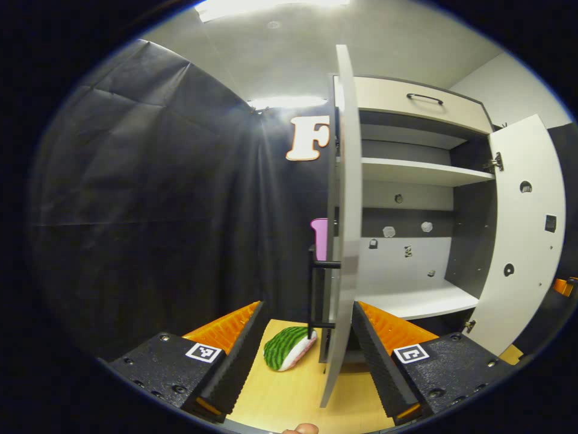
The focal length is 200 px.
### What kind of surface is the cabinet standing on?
A light yellowish, wood-like surface

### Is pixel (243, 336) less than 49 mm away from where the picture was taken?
No

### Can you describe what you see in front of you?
A white and dark grey cabinet stands with its doors open, showing shelves and a few small stickers inside. Black sheeting hangs behind it, with a white letter F and a pink shape near the cabinet's edge. A green striped object lies on the floor beside it, and my black and orange gripper jaws are in the foreground.

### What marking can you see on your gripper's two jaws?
Black-and-white square fiducial tags

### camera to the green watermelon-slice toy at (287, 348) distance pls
Around 518 mm

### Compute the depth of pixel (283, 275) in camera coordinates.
Around 1021 mm

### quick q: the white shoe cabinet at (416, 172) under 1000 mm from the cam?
Yes

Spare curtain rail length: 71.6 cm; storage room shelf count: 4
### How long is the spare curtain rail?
The spare curtain rail is 71.6 cm long.

